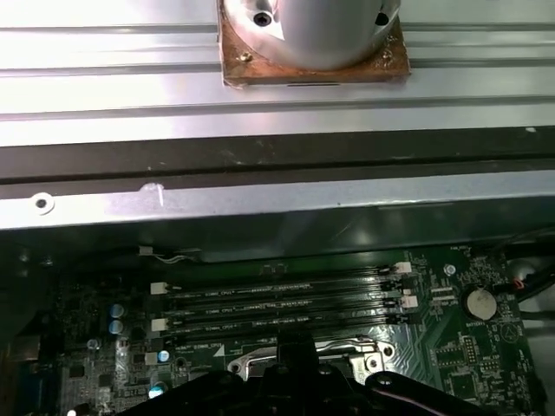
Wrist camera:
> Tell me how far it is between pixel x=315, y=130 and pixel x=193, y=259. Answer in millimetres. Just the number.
141
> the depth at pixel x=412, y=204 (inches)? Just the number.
3.2
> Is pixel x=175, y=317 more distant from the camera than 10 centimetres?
Yes
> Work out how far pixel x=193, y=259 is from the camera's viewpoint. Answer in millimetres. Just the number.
210
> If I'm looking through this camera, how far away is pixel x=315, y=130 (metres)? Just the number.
0.276
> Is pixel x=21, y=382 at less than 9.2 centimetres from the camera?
No
